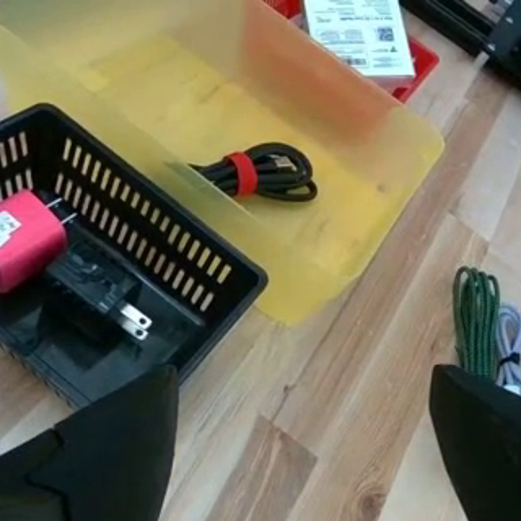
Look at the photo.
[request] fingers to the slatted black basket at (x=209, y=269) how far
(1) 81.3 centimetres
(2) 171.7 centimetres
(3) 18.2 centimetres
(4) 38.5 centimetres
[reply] 3
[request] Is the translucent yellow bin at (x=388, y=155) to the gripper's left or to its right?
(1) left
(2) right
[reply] 2
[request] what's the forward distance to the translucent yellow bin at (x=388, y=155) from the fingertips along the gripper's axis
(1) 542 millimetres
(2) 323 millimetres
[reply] 2
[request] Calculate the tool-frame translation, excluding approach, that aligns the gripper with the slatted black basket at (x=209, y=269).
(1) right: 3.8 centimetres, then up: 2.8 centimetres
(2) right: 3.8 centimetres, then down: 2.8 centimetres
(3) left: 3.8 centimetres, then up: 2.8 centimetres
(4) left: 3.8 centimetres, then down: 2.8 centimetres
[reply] 4
